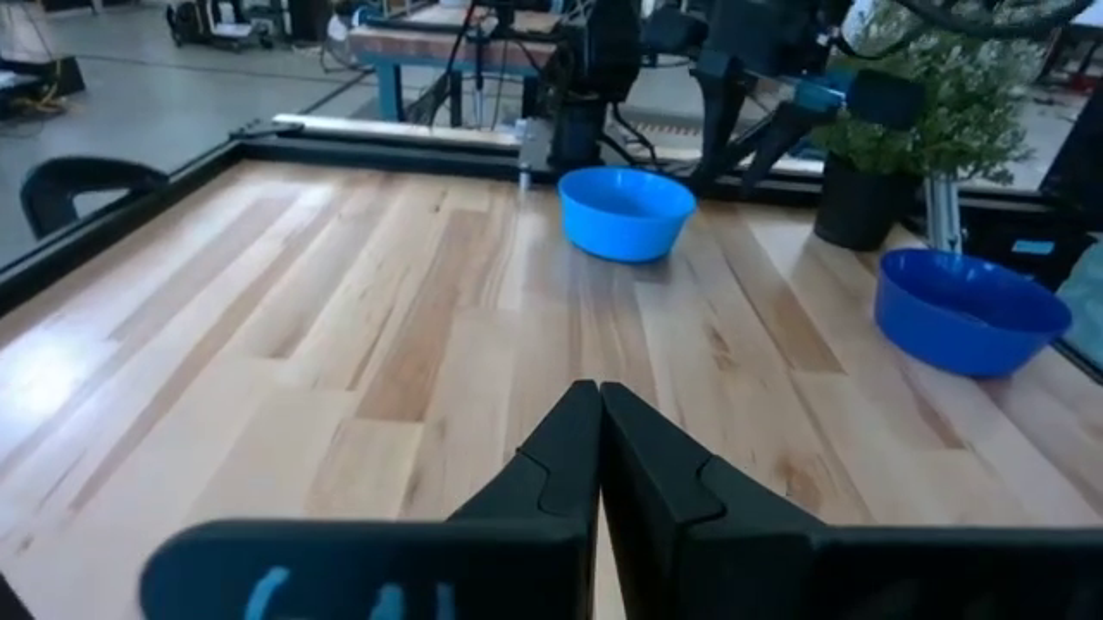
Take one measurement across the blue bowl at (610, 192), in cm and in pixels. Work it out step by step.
True span ≈ 10.9 cm
Edges: (562, 214), (690, 214)
Span in pixels = 690 − 562 = 128 px
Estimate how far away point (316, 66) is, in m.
4.85
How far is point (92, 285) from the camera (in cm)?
39.3
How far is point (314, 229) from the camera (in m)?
0.49
